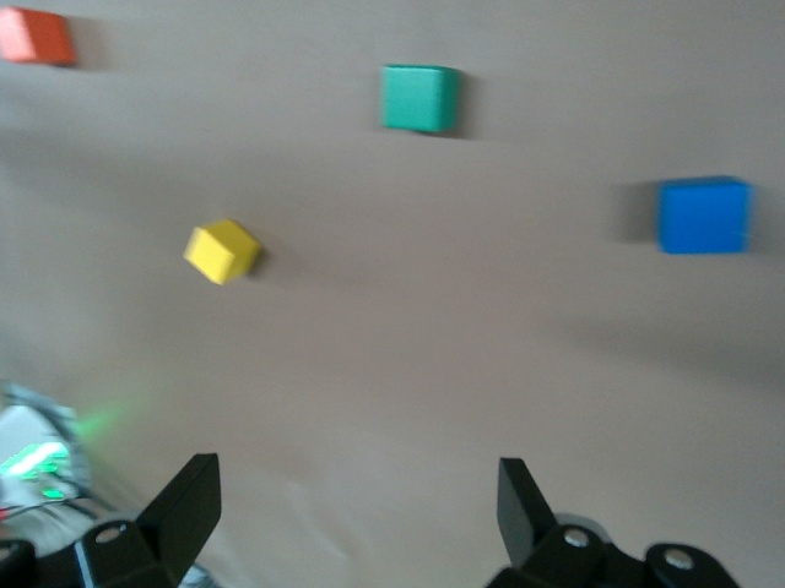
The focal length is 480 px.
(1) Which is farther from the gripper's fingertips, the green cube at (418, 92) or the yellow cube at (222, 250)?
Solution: The yellow cube.
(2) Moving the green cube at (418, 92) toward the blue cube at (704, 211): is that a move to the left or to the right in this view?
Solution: Right.
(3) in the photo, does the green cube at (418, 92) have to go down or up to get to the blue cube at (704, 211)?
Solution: Down.
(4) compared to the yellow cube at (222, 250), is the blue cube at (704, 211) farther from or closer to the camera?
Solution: Closer.
